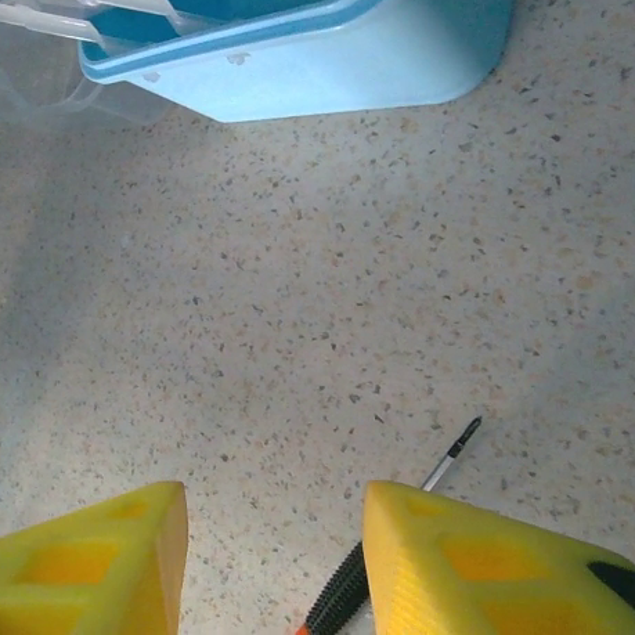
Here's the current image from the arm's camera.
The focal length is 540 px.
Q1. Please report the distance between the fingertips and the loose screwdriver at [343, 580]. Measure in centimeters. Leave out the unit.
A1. 10.8

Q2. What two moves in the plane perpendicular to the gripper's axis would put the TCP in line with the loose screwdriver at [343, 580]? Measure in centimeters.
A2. 2.4 to the right, 9.0 down

